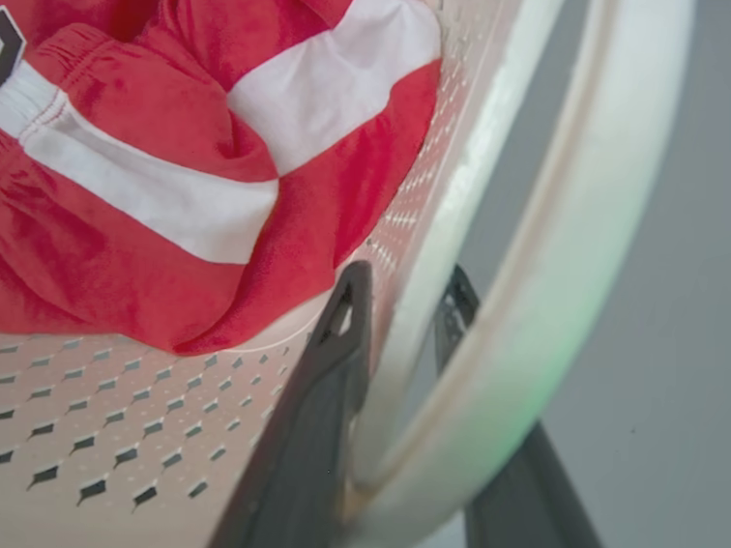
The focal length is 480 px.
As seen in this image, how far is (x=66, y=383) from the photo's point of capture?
19.2 centimetres

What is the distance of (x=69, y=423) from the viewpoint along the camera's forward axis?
17.8cm

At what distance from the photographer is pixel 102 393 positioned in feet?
0.632

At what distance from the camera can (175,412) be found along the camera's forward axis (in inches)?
7.64

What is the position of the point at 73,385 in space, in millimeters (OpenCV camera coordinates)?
(-114, 43, 192)

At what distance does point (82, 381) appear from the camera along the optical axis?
0.196 metres

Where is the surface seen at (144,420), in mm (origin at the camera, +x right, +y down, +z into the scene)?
(-83, 55, 187)

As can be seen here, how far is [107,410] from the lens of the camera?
7.38 inches

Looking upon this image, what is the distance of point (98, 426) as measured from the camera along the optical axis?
180mm

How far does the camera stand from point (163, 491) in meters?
0.165

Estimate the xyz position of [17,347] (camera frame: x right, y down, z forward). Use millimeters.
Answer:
(-146, 31, 206)

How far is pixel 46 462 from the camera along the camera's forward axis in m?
0.164
